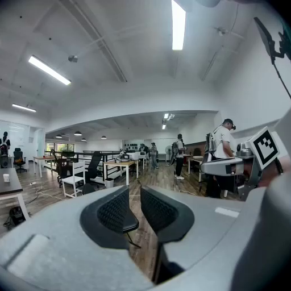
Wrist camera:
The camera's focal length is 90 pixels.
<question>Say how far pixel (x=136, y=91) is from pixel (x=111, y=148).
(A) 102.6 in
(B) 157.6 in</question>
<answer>B</answer>
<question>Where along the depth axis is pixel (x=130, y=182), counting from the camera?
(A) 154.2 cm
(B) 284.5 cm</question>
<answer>B</answer>
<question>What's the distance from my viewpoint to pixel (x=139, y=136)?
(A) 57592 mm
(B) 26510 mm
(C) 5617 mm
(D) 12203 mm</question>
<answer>C</answer>
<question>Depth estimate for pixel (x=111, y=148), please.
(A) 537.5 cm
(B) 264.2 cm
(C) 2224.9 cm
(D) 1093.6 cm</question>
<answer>A</answer>
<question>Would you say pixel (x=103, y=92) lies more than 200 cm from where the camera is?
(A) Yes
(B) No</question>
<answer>A</answer>
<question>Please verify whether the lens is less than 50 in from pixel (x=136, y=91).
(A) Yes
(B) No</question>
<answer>B</answer>
